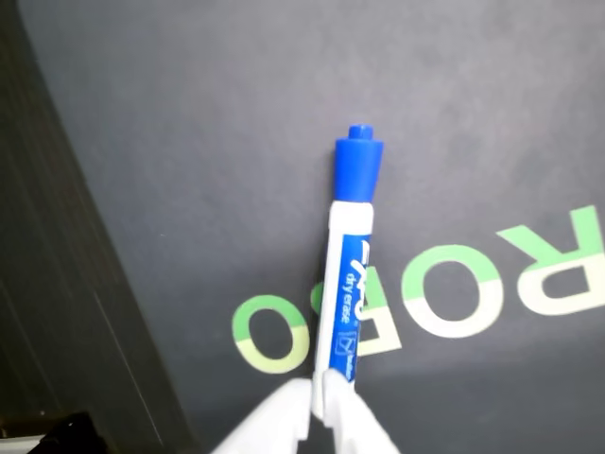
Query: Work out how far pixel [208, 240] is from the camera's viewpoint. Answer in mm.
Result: 154 mm
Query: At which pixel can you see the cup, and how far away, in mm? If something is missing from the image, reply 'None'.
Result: None
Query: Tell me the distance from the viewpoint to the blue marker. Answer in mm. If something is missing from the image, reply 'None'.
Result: 126 mm
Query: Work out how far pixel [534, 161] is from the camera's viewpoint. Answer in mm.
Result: 121 mm
